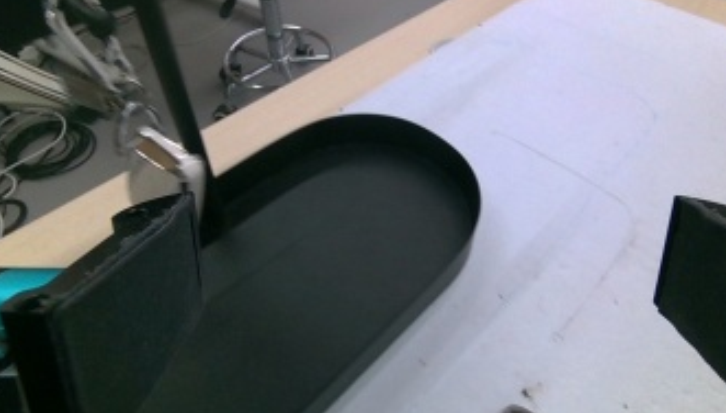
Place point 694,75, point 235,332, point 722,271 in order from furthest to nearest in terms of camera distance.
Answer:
point 694,75 → point 235,332 → point 722,271

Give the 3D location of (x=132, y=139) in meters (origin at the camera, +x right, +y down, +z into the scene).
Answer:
(-0.101, -0.030, 0.212)

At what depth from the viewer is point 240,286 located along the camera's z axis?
29.8 centimetres

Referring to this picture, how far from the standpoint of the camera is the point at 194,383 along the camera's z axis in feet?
0.855

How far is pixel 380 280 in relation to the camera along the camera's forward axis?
300 mm

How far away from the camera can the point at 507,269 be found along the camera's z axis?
0.998 feet

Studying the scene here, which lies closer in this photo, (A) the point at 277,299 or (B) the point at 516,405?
(B) the point at 516,405

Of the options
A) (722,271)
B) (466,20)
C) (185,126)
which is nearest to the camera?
(722,271)

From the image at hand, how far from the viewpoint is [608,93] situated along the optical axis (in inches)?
16.56

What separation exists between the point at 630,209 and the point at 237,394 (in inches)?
11.26

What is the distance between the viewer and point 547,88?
42.4cm

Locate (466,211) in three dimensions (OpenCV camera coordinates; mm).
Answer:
(72, 4, 332)

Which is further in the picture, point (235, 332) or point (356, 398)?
point (235, 332)

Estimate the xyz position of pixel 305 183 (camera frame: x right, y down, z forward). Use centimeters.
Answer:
(-4.1, -1.7, 35.0)

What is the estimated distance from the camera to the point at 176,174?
224 millimetres

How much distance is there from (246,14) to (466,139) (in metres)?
1.680

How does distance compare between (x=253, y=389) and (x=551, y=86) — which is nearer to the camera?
(x=253, y=389)

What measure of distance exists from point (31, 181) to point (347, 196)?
1.255 meters

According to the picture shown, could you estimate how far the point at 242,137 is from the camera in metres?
0.412

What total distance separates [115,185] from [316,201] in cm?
16.6

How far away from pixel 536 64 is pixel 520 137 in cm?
11.1

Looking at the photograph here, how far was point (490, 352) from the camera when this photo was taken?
0.270 m

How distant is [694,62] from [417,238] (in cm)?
35.8
